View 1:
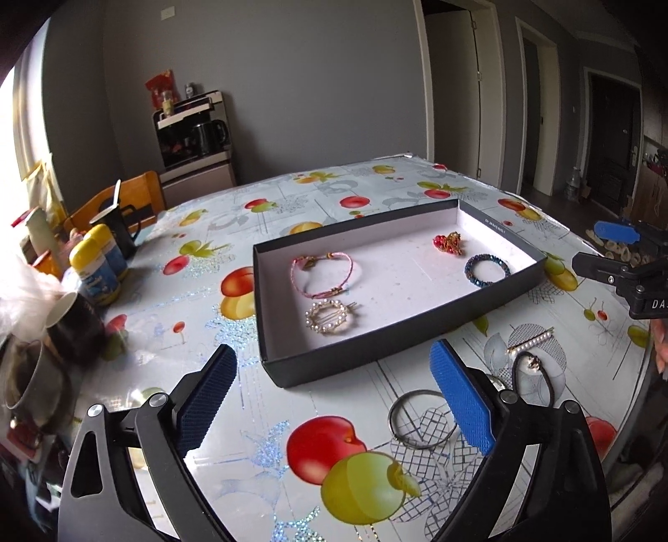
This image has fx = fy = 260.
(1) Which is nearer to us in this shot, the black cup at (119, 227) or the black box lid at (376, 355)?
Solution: The black box lid
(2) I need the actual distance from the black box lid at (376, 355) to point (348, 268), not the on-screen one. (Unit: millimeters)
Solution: 127 mm
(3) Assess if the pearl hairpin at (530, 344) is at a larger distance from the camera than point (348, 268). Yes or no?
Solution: No
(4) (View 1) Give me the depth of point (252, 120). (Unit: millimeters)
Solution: 1185 mm
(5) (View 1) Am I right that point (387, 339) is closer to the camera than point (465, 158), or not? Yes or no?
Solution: Yes
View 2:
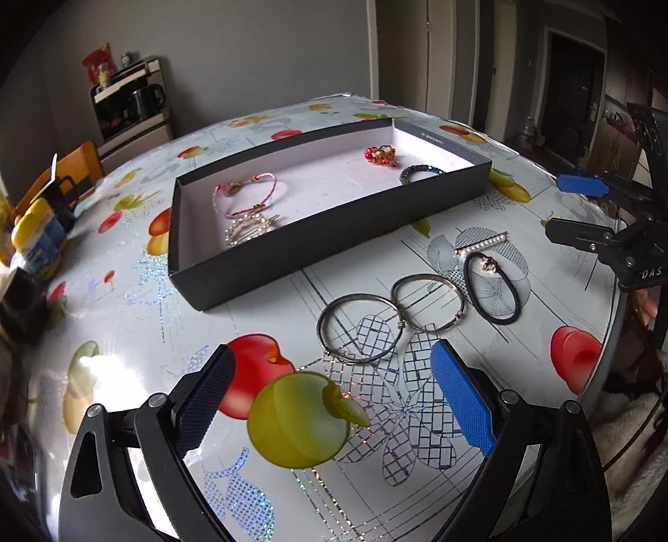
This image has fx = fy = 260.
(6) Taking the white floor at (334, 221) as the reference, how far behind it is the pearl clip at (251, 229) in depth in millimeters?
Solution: 46 mm
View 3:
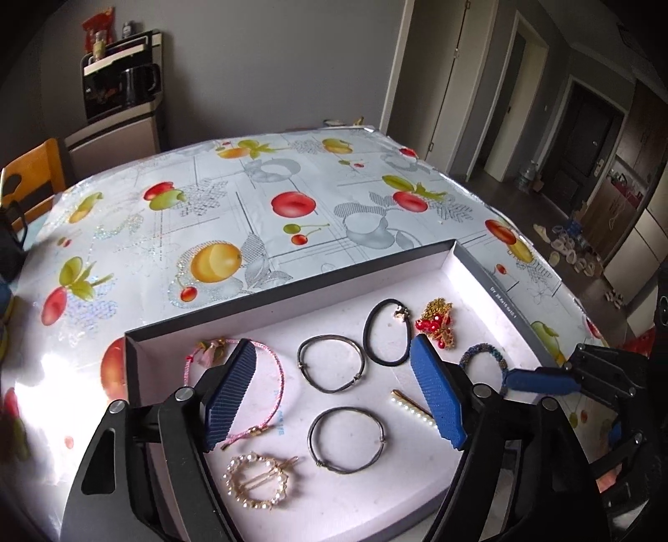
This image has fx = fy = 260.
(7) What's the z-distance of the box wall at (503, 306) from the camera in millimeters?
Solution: 195 mm
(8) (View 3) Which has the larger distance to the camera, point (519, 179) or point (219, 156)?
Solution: Point (519, 179)
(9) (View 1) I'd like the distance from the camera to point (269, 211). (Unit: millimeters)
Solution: 473 mm
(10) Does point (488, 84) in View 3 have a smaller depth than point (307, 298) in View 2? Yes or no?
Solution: No
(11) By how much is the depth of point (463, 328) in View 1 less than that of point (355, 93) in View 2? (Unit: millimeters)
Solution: 1195 mm
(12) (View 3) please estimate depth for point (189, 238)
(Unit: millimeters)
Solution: 247 mm
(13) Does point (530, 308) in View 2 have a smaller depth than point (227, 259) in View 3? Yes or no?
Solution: Yes
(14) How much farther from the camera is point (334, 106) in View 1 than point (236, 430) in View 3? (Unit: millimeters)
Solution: 1140 mm
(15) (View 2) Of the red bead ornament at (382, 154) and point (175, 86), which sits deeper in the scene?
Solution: Point (175, 86)
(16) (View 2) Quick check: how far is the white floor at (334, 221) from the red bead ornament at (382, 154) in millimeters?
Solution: 149 mm
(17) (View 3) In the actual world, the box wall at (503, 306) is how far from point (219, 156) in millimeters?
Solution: 468 mm
